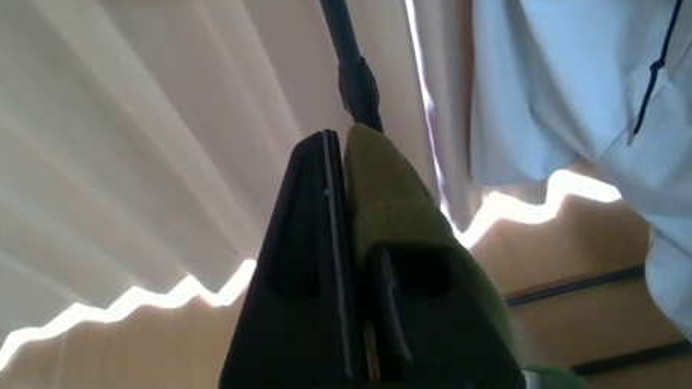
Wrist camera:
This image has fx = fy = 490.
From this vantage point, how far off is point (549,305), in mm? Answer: 1096
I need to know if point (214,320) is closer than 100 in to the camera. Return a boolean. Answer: True
